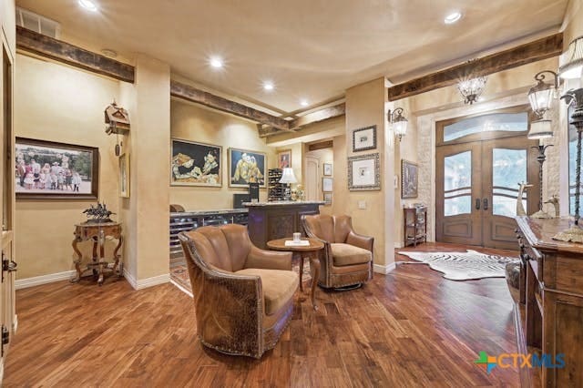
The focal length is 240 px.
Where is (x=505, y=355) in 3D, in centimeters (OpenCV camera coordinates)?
(167, 126, 191)

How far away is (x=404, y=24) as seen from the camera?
8.72ft

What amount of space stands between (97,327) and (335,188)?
19.1 feet

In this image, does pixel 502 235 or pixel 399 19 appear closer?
pixel 399 19

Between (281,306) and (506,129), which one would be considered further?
(506,129)

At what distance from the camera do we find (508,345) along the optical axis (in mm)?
2029

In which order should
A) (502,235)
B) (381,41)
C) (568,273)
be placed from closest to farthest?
(568,273), (381,41), (502,235)

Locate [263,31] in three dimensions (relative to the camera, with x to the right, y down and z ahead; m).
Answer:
(-0.31, -1.83, 2.76)

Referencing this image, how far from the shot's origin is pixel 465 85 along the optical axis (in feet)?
11.2

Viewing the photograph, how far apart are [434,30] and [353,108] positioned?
1.62 metres

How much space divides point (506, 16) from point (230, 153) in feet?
16.7

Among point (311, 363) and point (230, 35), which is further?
point (230, 35)

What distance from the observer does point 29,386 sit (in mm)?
1603

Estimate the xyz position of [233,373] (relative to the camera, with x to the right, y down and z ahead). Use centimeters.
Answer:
(-40, 126, 171)

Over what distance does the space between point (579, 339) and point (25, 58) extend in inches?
234

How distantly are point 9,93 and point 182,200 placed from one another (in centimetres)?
328

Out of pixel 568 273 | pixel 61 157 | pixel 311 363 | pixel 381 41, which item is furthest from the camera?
pixel 61 157

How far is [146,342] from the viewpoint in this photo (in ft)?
6.86

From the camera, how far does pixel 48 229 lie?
3467 millimetres

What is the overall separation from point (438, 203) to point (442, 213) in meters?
0.27

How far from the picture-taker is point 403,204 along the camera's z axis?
230 inches

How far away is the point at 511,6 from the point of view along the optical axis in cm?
245

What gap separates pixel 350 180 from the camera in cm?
436
